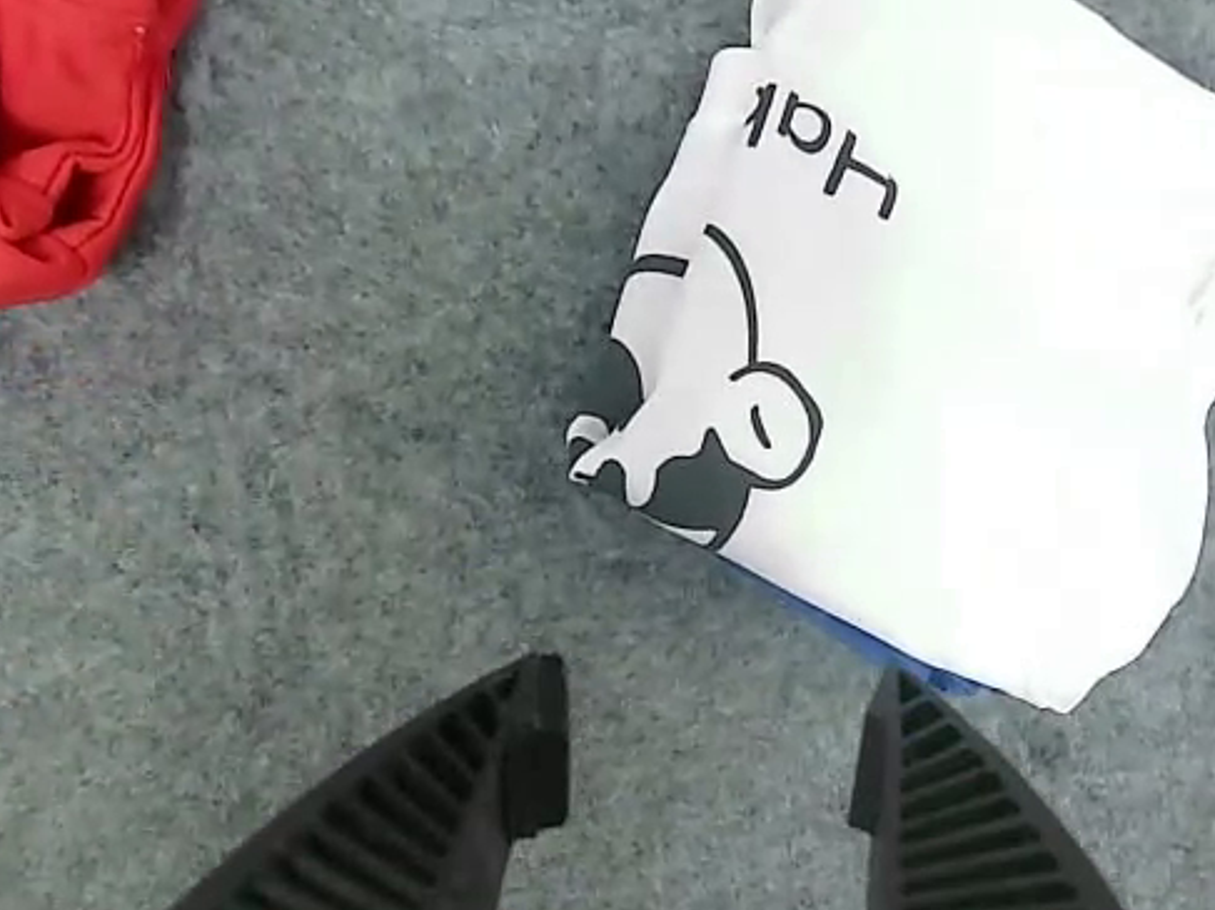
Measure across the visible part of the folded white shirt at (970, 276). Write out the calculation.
True size ≈ 15.4 cm
Opposite edges: (821, 611), (1089, 13)
Size in pixels = √((1089 − 821)² + (611 − 13)²) = 655 px
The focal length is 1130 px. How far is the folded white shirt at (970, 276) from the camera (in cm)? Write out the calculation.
Distance = focal length × true size / size in pixels = 1130 × 15.4 / 655 = 26.6 cm
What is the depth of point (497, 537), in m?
0.280
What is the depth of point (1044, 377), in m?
0.259
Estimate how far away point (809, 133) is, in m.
0.257
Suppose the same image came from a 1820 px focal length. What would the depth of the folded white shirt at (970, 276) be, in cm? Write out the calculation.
Distance = focal length × true size / size in pixels = 1820 × 15.4 / 655 = 42.8 cm
